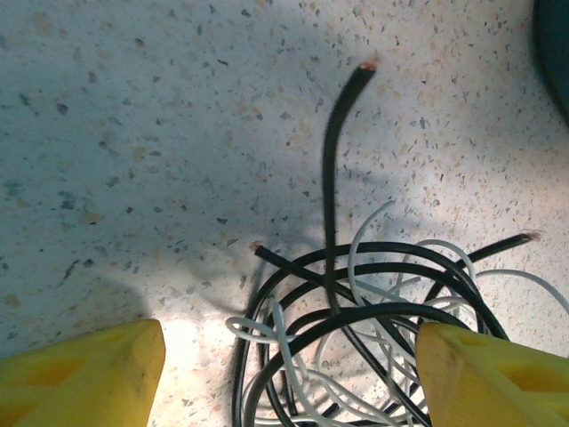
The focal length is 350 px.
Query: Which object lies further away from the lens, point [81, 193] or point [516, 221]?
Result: Point [516, 221].
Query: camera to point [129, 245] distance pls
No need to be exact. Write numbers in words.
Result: Eighty-nine millimetres.
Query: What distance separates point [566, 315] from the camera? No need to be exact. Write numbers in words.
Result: Two hundred ninety-two millimetres.
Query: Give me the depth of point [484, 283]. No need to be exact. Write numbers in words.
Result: Two hundred millimetres.
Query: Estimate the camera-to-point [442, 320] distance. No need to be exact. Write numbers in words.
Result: One hundred millimetres.
